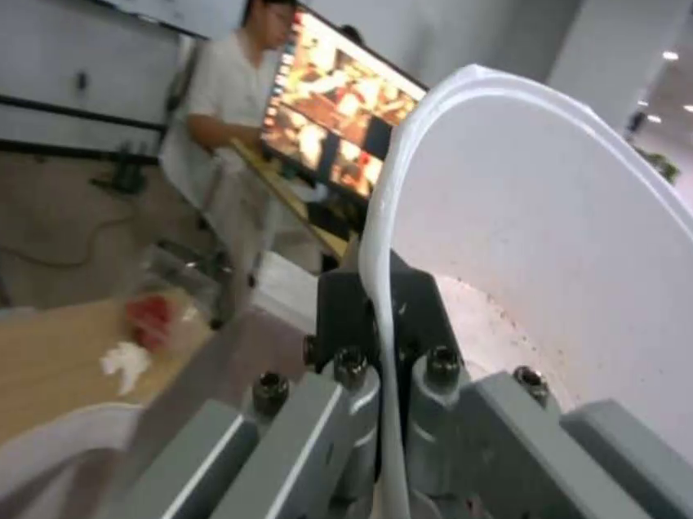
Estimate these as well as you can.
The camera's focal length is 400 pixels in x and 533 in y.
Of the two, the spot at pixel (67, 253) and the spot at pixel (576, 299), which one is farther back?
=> The spot at pixel (67, 253).
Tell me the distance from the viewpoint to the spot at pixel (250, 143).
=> 1.60 m.
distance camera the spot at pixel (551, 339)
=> 0.23 m.
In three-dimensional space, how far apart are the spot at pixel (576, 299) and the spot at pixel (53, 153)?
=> 3.02 m.
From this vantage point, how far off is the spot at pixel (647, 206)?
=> 0.21 m.
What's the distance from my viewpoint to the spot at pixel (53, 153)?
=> 2.44 m.
